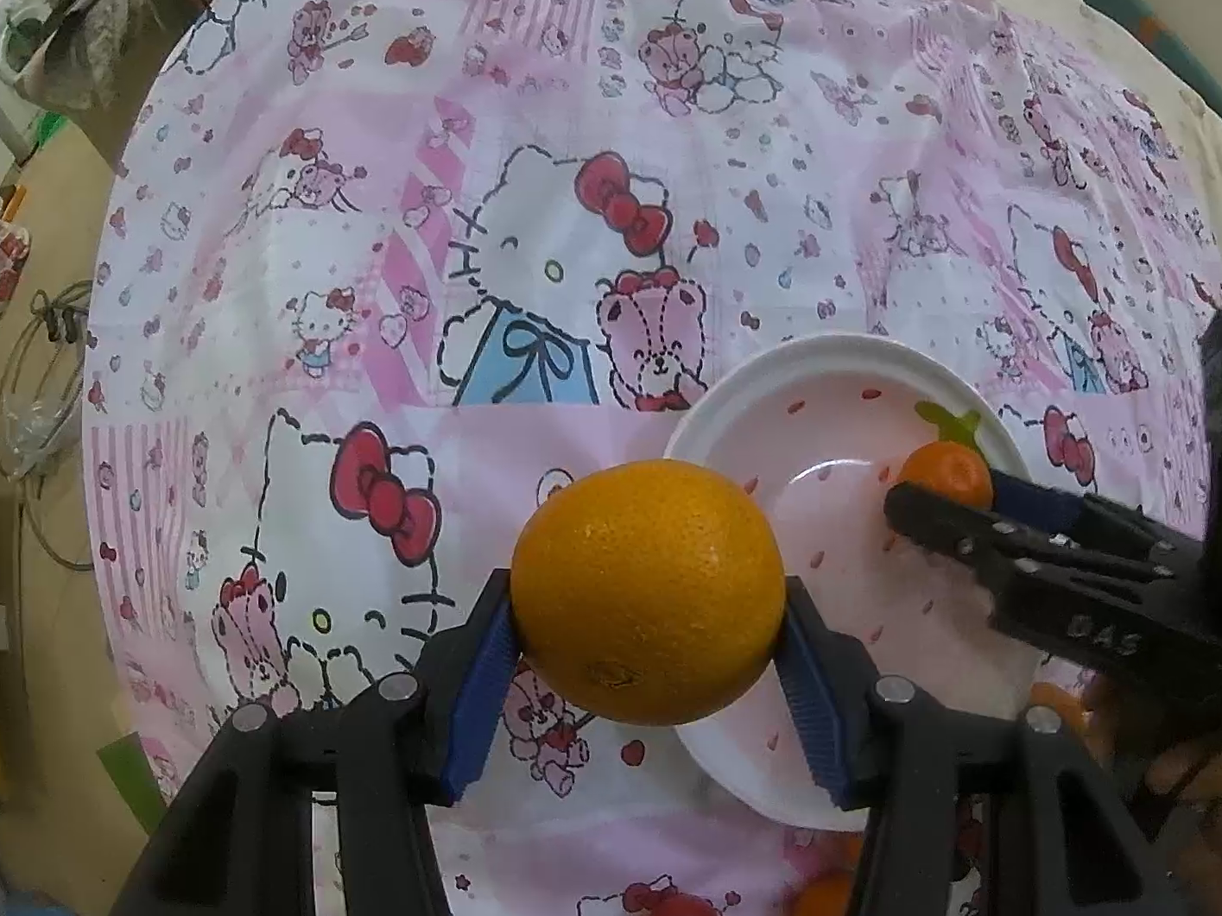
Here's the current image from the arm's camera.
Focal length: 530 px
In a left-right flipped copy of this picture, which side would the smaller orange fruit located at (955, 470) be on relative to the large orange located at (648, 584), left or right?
Left
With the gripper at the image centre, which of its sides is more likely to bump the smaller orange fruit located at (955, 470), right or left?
Right
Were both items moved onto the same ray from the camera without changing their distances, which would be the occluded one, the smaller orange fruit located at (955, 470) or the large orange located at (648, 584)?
The smaller orange fruit
